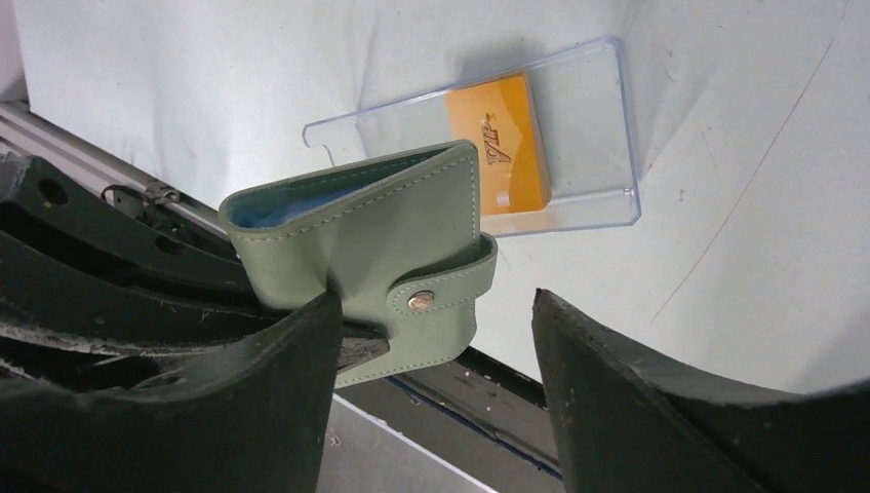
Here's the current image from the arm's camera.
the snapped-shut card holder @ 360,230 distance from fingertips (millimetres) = 39
